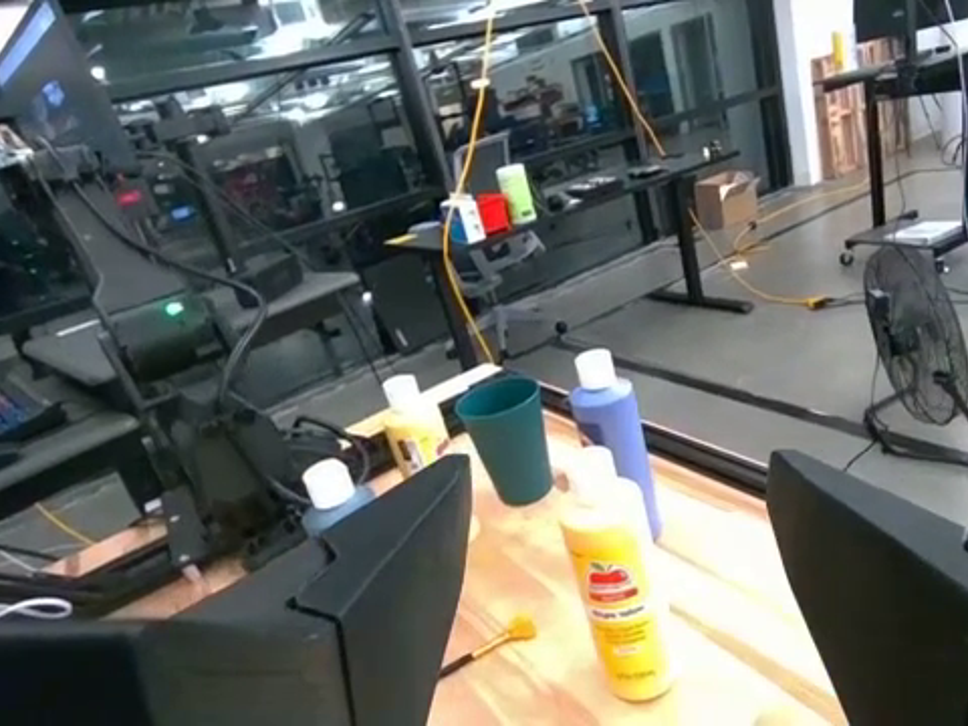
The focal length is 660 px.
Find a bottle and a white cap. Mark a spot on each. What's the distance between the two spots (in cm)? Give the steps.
Bottle: pixel (416, 422), depth ≈ 54.9 cm
White cap: pixel (329, 485), depth ≈ 42.7 cm
Offset in the image plane ≈ 4.1 cm
Depth offset = 54.9 - 42.7 = 12.2 cm
Total distance = √(offset in the image plane² + depth offset²) = √(4.1² + 12.2²) = 12.9 cm
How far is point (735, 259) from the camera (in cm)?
417.0
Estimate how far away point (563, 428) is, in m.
0.768
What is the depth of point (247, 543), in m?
0.647
